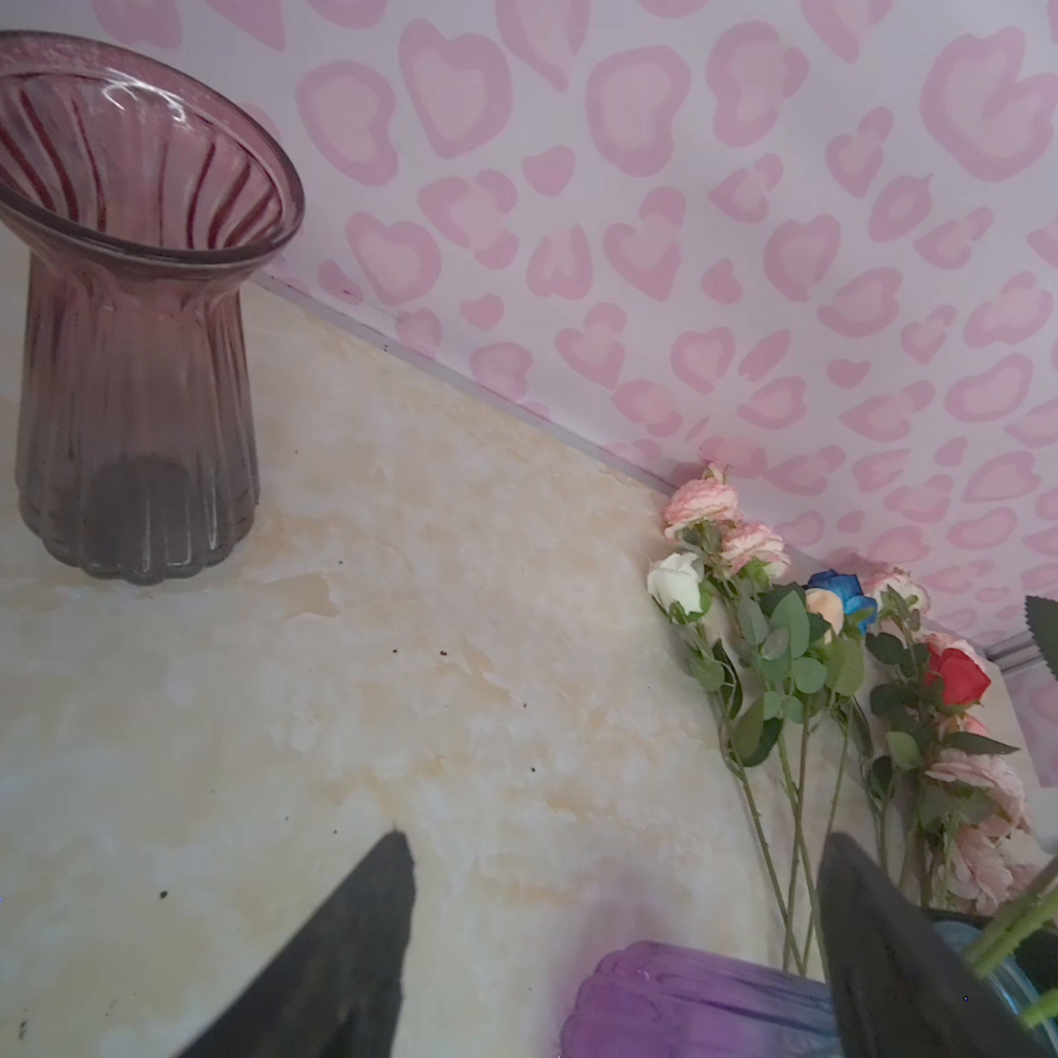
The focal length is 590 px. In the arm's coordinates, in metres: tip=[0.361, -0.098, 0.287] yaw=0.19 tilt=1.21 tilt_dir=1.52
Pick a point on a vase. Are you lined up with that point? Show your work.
Vase: at (148, 192)
Spot straight below the gripper: (284, 980)
Error right in the image ≈ -0.148 m
Error up in the image ≈ 0.219 m
Image right, in the arm's axes = (cos(yaw), sin(yaw)) = (cos(0.19), sin(0.19)) = (0.982, 0.189)
Image up, in the arm's axes = (-sin(yaw), cos(yaw)) = (-0.189, 0.982)
Move = error right × image right + error up × image up = -0.148 × (0.982, 0.189) + 0.219 × (-0.189, 0.982) = (-0.187, 0.187) m
New position = tip + move = (0.361, -0.098) + (-0.187, 0.187) = (0.174, 0.089) m
Distance to move = √((-0.187)² + 0.187²) = 0.264 m
Lined up (within 0.02 m)? 0.264 ≥ 0.02, so no
